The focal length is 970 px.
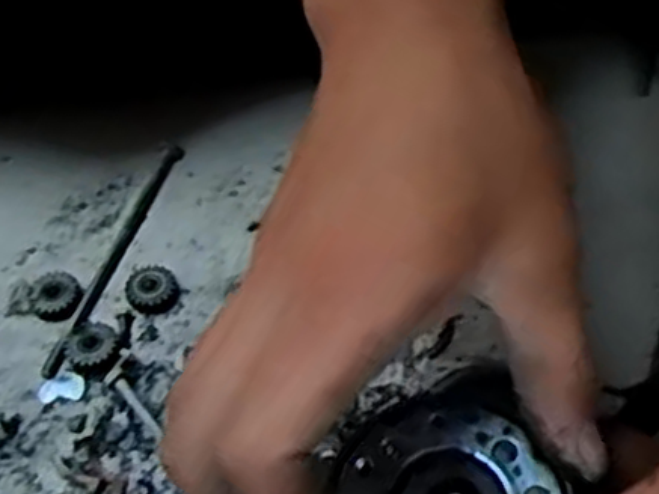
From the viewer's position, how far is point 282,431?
204 millimetres

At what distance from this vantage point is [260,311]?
0.739ft

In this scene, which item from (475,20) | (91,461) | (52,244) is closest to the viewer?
(475,20)

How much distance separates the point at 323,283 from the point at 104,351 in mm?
202

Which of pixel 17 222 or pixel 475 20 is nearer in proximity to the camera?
pixel 475 20

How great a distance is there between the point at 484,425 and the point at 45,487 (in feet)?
0.620

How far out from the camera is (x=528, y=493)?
9.49 inches

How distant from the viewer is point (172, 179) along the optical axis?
45.4cm

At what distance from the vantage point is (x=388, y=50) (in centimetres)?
23.8

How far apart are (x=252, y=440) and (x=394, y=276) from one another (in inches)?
1.82

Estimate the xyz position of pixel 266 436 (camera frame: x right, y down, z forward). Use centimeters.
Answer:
(-1.3, 4.0, 20.5)

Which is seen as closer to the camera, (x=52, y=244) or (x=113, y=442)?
(x=113, y=442)

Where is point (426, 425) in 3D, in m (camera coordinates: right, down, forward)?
(0.026, 0.047, 0.256)

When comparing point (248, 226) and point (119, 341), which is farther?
point (248, 226)

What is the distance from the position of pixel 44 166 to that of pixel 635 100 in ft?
0.950

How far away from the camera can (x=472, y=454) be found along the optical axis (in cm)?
25.0

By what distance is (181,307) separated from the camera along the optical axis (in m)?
0.413

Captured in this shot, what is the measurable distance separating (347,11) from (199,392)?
10.3 cm

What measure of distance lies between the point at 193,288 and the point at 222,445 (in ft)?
0.686

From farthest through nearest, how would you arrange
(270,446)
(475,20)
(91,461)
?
(91,461) → (475,20) → (270,446)

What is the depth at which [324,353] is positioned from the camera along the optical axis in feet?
0.680

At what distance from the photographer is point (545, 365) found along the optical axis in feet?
0.754

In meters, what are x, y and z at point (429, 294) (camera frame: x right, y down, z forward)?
(0.022, 0.010, 0.213)
